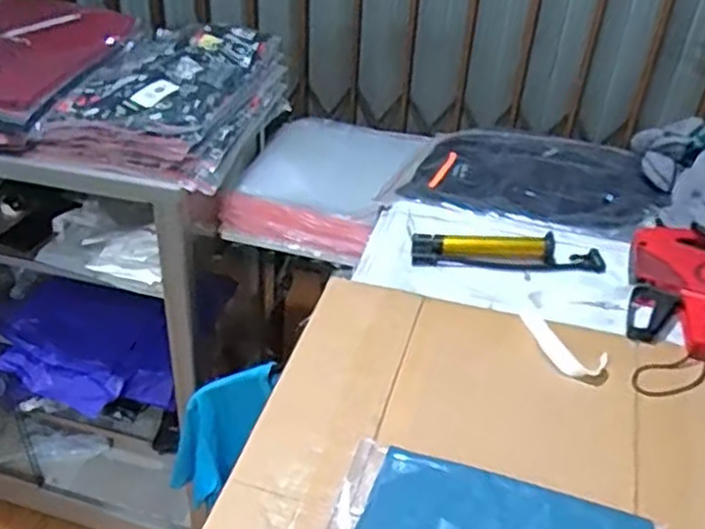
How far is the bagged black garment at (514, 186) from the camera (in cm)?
116.5
